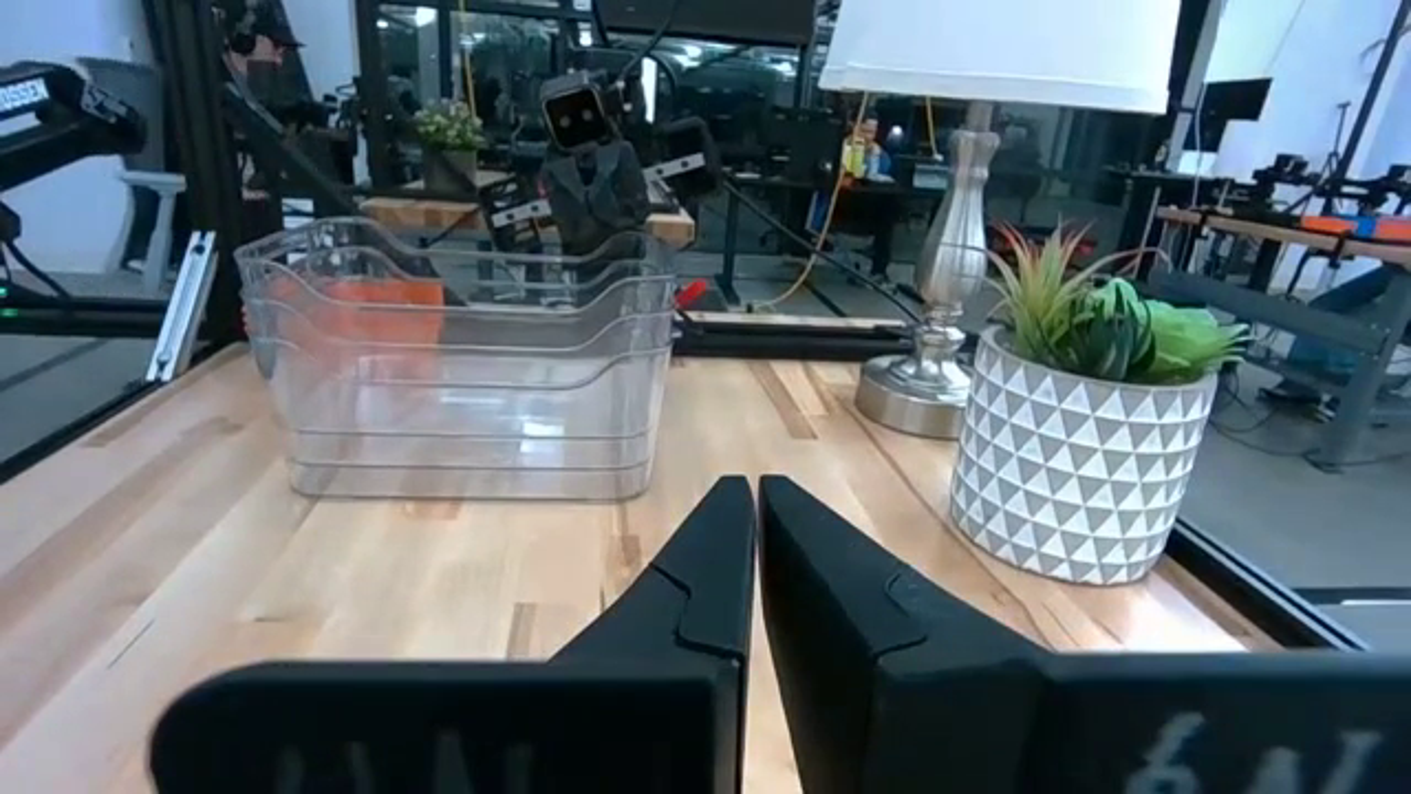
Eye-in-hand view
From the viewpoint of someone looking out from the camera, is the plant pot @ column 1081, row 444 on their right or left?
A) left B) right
B
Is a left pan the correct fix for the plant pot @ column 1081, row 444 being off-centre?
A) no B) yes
A
